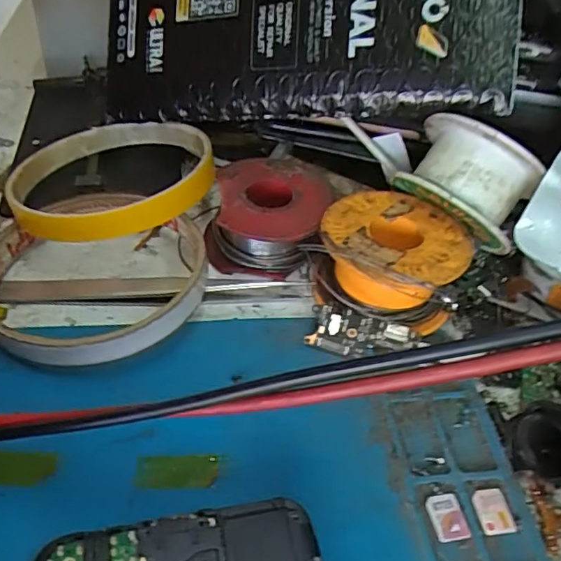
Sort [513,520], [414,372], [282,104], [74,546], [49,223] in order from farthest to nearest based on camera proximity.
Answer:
[282,104], [49,223], [513,520], [74,546], [414,372]

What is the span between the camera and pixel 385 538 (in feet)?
0.495

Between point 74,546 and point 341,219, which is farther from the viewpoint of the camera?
point 341,219

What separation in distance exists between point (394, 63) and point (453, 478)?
5.82 inches

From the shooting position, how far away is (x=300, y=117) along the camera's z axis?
0.233m

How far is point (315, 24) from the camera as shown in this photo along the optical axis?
21.7 cm

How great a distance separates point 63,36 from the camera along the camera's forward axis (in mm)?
305

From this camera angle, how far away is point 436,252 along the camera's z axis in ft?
0.641

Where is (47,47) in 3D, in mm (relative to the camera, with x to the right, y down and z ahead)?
(-135, -135, 314)

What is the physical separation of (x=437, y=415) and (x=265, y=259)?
8.5 cm

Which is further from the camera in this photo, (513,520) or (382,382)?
(513,520)

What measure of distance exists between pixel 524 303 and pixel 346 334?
0.246ft

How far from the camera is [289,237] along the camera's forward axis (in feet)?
0.660

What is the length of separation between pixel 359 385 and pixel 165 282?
111 mm

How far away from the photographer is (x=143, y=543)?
0.453 feet

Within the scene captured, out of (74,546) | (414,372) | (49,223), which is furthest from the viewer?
(49,223)

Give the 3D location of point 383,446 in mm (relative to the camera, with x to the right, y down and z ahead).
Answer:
(32, 51, 170)

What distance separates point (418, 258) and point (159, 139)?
13.3 cm

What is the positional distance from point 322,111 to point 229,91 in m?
0.040

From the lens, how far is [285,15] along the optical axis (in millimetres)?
221

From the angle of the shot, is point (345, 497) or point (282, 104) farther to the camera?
point (282, 104)

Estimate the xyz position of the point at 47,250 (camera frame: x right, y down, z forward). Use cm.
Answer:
(-9.6, -1.2, 22.3)

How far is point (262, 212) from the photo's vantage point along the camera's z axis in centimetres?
20.9
